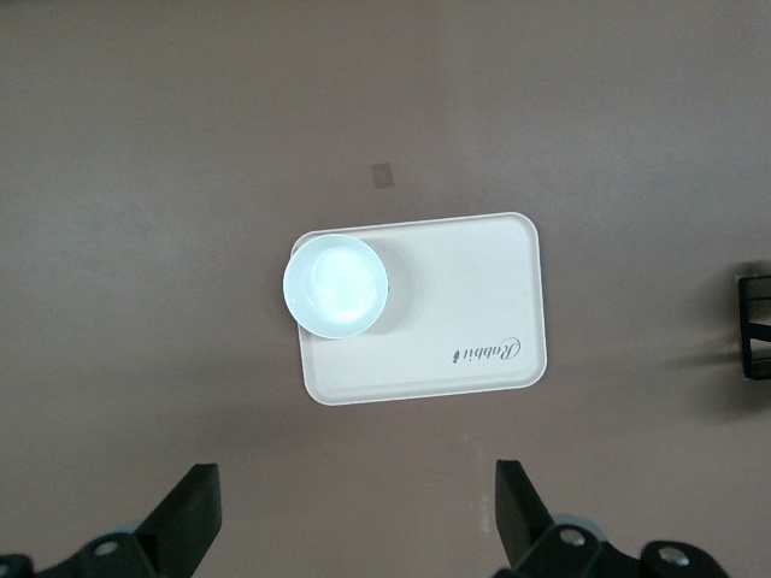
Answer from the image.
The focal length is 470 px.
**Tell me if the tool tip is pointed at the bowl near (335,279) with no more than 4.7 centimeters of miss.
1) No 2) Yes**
1

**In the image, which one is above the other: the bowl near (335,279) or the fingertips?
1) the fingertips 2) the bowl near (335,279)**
2

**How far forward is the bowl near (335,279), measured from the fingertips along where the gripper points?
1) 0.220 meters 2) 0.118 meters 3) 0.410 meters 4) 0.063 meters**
3

